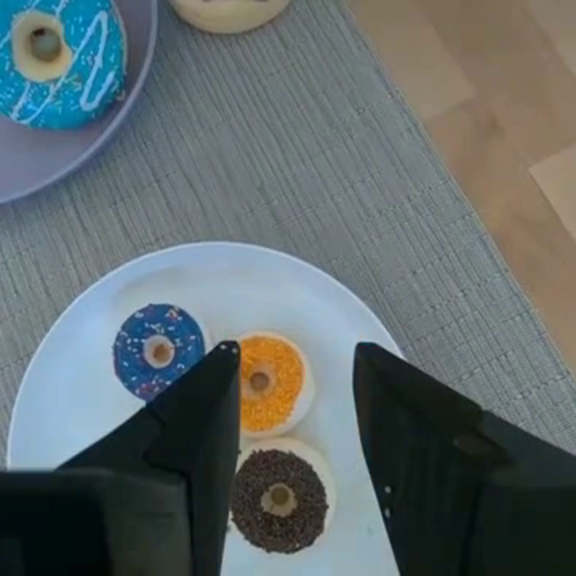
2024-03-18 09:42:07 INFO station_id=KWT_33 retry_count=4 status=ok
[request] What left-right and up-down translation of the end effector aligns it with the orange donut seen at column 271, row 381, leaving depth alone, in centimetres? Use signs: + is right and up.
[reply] -0.3, -6.6
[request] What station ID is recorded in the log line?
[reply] The station ID recorded is KWT_33.
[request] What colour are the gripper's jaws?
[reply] Black
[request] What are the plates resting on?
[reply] They are resting on a grey woven mat.
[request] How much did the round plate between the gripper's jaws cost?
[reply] Can't tell from the photo
